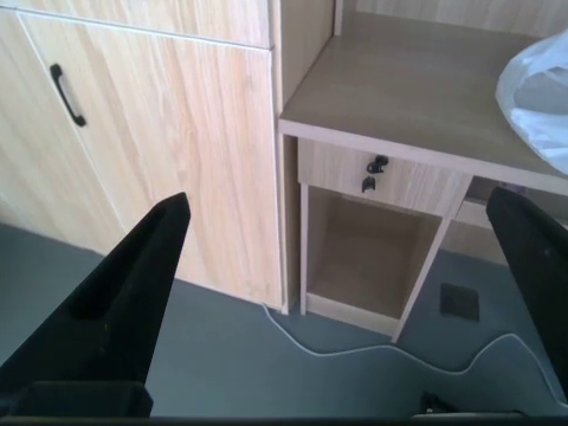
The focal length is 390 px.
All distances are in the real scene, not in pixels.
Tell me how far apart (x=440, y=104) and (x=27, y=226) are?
1199 mm

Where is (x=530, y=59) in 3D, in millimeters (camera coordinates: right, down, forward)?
(413, -257, 635)

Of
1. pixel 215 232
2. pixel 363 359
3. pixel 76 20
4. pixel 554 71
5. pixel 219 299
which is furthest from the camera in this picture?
pixel 219 299

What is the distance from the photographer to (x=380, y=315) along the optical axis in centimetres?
97.4

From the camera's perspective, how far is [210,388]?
0.975m

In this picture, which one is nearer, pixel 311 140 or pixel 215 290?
pixel 311 140

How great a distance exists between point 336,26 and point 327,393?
2.766 ft

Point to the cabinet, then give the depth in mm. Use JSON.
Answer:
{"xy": [159, 118], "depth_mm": 690}

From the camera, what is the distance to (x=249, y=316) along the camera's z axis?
1.094m

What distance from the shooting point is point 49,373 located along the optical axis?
0.235 feet

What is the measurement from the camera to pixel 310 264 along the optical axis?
94.7cm

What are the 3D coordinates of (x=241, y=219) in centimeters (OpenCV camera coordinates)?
(-8.7, 1.4, 81.3)

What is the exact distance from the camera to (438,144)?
568 mm

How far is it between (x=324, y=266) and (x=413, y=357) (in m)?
0.333

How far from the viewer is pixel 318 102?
64.0cm

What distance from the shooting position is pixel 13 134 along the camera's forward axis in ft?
2.863

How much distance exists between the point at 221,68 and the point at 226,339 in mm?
734

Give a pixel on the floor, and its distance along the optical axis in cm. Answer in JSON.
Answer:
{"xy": [230, 355], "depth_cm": 102.5}

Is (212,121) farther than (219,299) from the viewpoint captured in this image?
No
